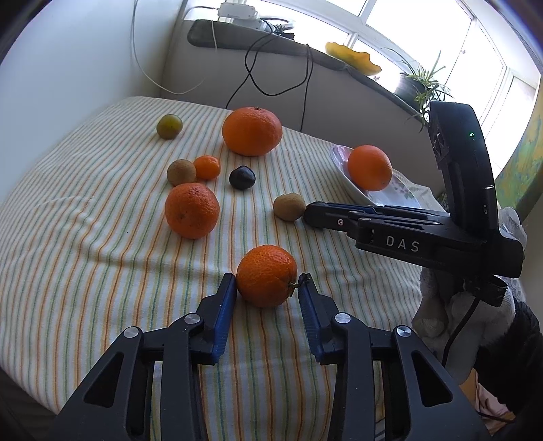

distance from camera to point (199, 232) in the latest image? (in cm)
about 13.5 centimetres
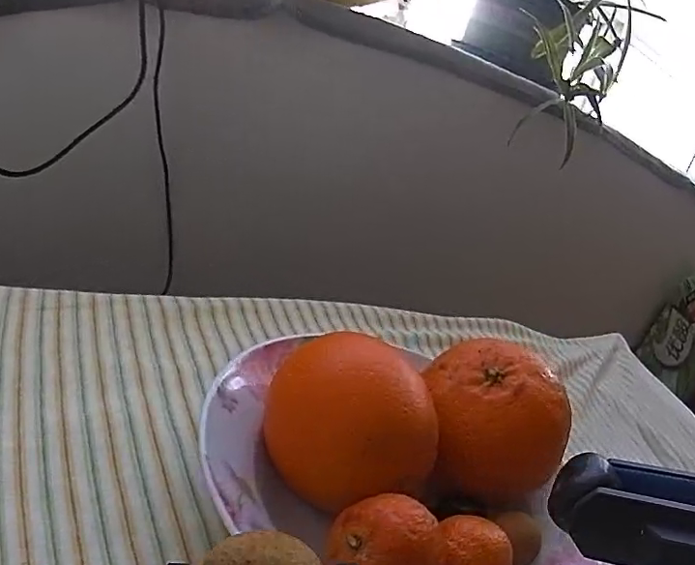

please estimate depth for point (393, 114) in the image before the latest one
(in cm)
about 50.2 centimetres
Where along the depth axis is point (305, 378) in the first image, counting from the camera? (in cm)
about 9.7 centimetres
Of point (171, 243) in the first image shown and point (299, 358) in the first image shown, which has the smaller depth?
point (299, 358) in the first image shown
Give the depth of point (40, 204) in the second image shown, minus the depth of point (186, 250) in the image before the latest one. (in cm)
31.4 centimetres
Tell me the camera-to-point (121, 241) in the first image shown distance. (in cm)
about 11.8 centimetres
